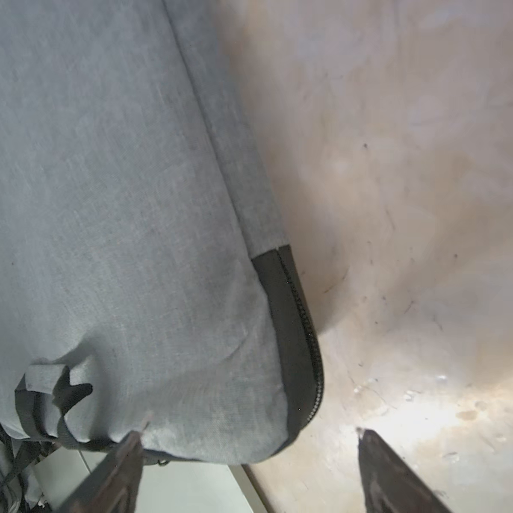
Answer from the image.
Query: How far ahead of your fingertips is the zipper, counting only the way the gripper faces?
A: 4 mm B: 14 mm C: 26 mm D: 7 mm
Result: C
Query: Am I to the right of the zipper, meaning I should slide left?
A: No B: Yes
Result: A
